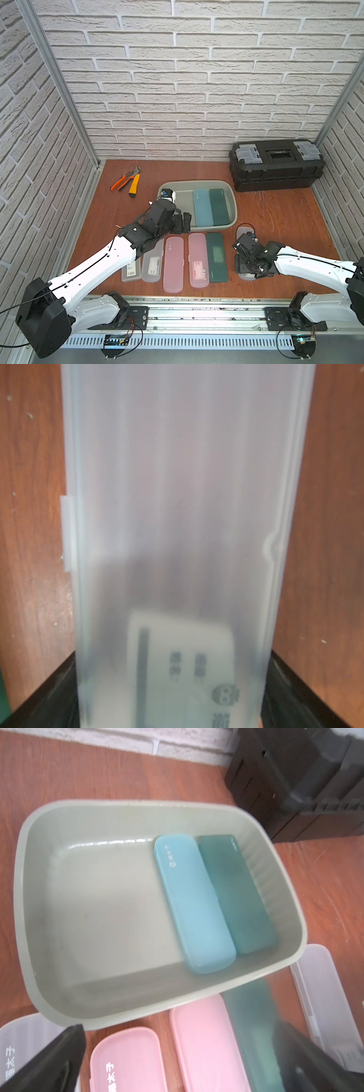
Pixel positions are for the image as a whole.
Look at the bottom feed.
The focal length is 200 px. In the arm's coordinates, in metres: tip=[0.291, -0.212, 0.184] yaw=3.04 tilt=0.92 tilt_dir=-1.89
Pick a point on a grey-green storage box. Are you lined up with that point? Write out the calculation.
Grey-green storage box: at (19, 917)
Spot straight below the gripper: (142, 1019)
Gap right in the picture: about -0.130 m
Gap up in the picture: about 0.085 m
Picture right, in the arm's axes = (cos(yaw), sin(yaw)) = (cos(3.04), sin(3.04)) = (-0.995, 0.101)
Picture up, in the arm's axes = (-sin(yaw), cos(yaw)) = (-0.101, -0.995)
Move = gap right * picture right + gap up * picture up = -0.130 * (-0.995, 0.101) + 0.085 * (-0.101, -0.995) = (0.121, -0.098) m
Target = tip + move = (0.291, -0.212) + (0.121, -0.098) = (0.412, -0.310) m
Length of the move = sqrt(0.121^2 + (-0.098)^2) = 0.156 m
Lined up (within 0.02 m)? 0.156 >= 0.02, so no
